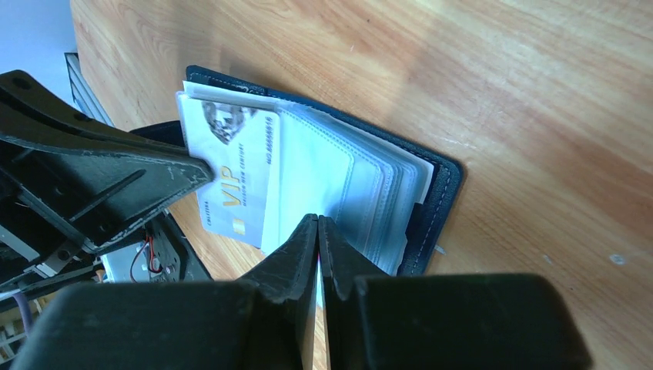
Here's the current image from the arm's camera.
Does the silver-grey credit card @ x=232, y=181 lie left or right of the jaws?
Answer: left
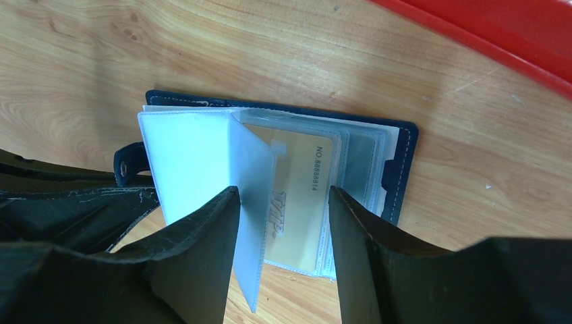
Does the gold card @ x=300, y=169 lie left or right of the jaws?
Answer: right
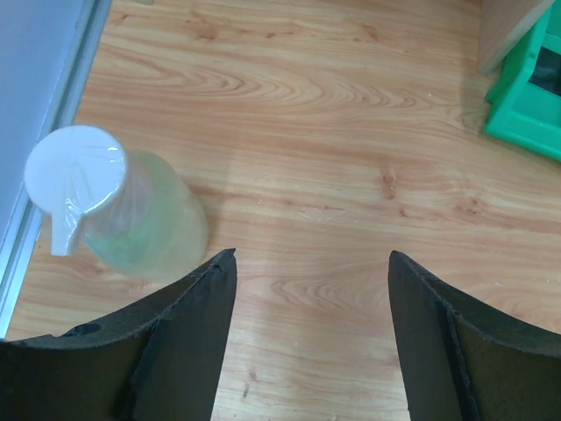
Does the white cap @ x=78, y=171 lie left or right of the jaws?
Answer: left
